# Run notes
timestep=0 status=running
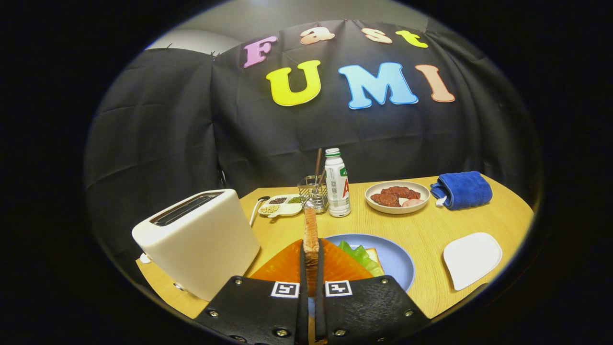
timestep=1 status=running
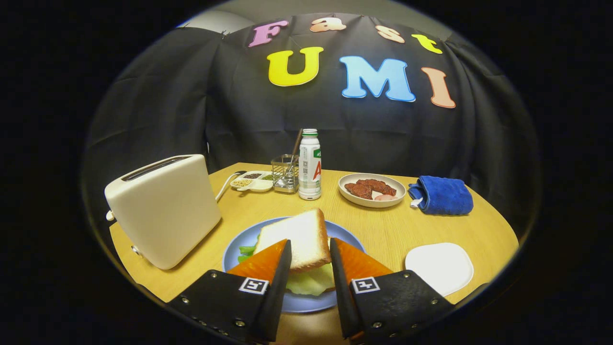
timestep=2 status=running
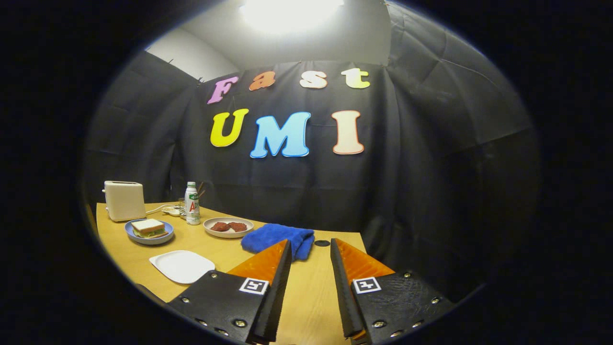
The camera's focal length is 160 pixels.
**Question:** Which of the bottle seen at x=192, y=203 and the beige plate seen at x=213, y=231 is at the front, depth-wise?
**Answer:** beige plate

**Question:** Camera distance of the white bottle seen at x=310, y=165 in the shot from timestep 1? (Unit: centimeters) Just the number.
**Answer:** 39.1

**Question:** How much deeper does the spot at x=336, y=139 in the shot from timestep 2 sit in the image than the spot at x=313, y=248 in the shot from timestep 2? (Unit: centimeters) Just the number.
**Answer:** 35.8

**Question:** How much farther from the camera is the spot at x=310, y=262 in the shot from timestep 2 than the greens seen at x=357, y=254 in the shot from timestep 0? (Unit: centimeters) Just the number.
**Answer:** 13.1

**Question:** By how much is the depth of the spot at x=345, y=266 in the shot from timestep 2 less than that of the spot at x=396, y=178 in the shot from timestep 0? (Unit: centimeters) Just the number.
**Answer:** 59.8

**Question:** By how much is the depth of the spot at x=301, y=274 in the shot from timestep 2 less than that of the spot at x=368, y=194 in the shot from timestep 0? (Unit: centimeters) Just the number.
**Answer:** 20.3

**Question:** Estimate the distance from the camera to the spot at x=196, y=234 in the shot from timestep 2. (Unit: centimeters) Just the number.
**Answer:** 41.8

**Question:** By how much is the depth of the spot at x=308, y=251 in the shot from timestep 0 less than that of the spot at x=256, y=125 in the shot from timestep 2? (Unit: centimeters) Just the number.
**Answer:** 77.4

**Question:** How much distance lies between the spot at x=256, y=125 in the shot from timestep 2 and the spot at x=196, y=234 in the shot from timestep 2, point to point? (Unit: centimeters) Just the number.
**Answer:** 77.8

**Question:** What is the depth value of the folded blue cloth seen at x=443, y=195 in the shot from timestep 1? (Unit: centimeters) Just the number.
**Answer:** 29.6

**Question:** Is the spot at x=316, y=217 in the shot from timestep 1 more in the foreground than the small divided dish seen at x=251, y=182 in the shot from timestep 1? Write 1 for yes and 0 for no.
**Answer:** 1

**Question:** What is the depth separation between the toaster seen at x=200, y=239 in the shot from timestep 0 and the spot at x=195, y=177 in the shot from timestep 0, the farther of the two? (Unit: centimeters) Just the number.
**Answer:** 60.6

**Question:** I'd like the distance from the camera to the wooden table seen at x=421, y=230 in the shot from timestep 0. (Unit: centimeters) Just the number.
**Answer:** 27.0

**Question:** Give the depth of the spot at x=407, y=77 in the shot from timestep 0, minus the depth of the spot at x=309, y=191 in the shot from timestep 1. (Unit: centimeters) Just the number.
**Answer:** 10.3

